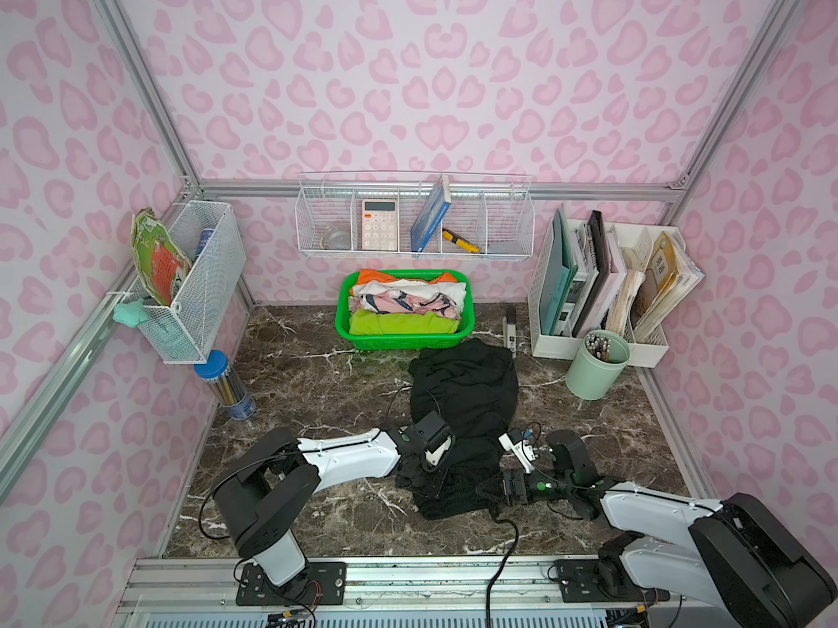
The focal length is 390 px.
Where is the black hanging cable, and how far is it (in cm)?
(516, 533), 80.9 cm
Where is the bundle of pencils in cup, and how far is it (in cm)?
(599, 346), 90.5 cm
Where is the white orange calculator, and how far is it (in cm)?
(378, 216), 96.4 cm
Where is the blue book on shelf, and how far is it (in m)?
(437, 209), 0.877 m
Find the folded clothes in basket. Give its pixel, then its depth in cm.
(381, 303), 106.1 cm
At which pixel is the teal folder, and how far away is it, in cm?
(560, 276), 88.6 cm
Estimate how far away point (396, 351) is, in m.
1.11
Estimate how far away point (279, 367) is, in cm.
108.9
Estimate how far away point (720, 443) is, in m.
0.90
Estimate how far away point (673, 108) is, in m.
0.85
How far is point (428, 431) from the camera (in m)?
0.71
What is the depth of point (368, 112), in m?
0.86
